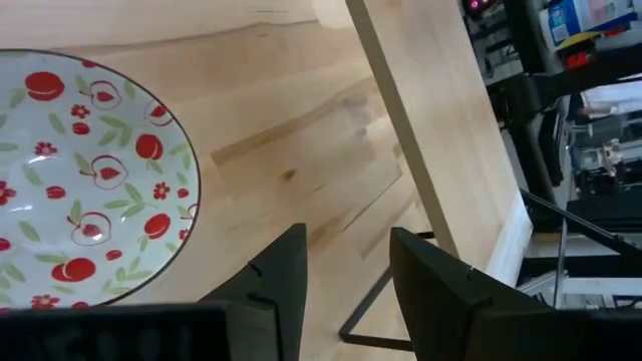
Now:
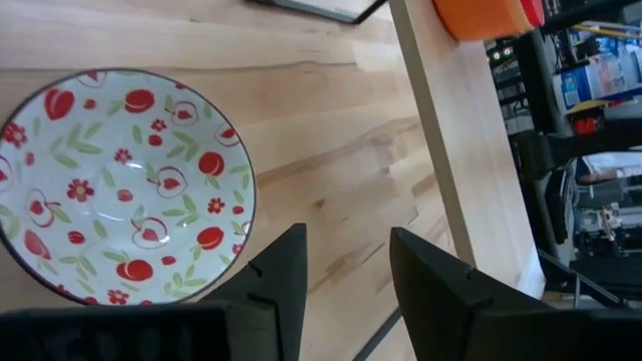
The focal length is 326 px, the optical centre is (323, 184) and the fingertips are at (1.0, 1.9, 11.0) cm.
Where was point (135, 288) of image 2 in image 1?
[70, 290]
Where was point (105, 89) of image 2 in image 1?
out of view
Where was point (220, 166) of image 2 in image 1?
[158, 149]
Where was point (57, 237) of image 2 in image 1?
out of view
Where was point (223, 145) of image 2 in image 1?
[156, 126]
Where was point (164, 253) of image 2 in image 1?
[108, 247]
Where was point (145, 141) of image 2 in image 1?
[69, 131]
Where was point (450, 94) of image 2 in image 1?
[411, 53]
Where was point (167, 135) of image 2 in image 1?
[93, 121]
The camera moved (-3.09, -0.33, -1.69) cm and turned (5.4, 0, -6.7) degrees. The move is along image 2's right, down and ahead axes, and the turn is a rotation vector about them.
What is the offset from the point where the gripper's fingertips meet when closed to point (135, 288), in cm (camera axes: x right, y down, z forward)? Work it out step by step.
In image 1: (70, 290)
Lens distortion: small
Without the rotation = (70, 290) rotated by (-5.4, 0, 6.7) degrees = (49, 293)
Shift in x = 49 - 135 = -86 px
Pixels from centre = 49 - 323 = -274 px
Depth = (focal length × move right - pixels from centre × move ahead) / shift = (326 × (-3.09) - (-274) × (-1.69)) / (-86) = (-1007.34 - 463.06) / (-86) = -1470.4 / (-86) = 17.1 cm
Right of the camera = (x - centre x) × depth / focal length = (135 - 323) × 17.1 / 326 = -9.9 cm
Down from the camera = (y - centre y) × depth / focal length = (288 - 184) × 17.1 / 326 = 5.5 cm
Offset = (right, down, depth) - fingertips = (-9.9, 5.5, 17.1) - (1.0, 1.9, 11.0) = (-10.9, 3.6, 6.1) cm
Between the fingers? no
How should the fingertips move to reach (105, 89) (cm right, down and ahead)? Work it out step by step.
In image 1: out of view, so can't triangulate
Depth by eye ≈ 17.0 cm
Right of the camera = (x - centre x) × depth / focal length = (105 - 323) × 17.0 / 326 = -11.4 cm
Down from the camera = (y - centre y) × depth / focal length = (89 - 184) × 17.0 / 326 = -5.0 cm
Offset = (right, down, depth) - fingertips = (-11.4, -5.0, 17.0) - (1.0, 1.9, 11.0) = (-12.4, -6.9, 6.0) cm
Between the fingers? no
